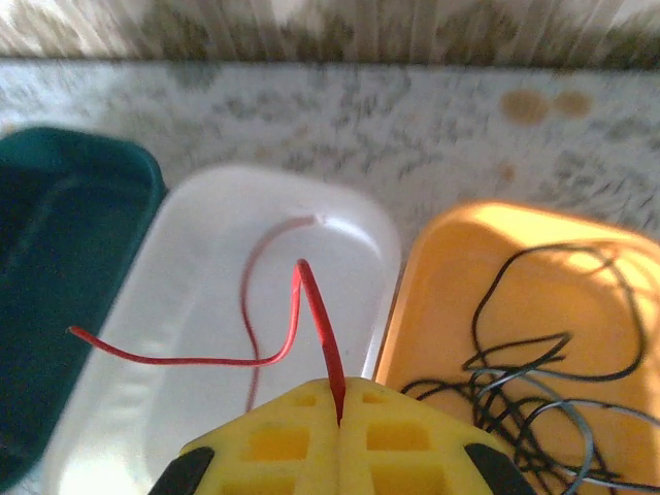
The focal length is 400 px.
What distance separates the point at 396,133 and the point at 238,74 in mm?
168

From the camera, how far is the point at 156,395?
286 mm

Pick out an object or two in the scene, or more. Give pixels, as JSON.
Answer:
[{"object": "thin red cable", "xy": [310, 299]}]

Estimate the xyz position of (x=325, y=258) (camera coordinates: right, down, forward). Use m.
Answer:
(-0.006, 0.009, 0.310)

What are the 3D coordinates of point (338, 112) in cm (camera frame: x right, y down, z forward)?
(0.5, -12.1, 36.3)

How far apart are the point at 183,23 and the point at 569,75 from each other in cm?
35.8

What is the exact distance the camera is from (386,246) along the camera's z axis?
25.0 cm

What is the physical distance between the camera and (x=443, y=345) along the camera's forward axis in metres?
0.280

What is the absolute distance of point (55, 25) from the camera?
0.398 metres

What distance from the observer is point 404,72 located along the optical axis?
1.222 ft

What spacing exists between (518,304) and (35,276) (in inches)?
15.08

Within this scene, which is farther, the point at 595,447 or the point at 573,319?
the point at 573,319

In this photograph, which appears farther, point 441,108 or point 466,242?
point 441,108

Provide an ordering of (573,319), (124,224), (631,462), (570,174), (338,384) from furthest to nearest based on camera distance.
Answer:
(124,224) > (570,174) > (573,319) > (631,462) > (338,384)

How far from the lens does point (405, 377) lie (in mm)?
274

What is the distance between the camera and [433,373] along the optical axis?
0.274m

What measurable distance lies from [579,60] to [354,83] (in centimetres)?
20.5

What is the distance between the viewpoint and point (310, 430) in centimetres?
6.9
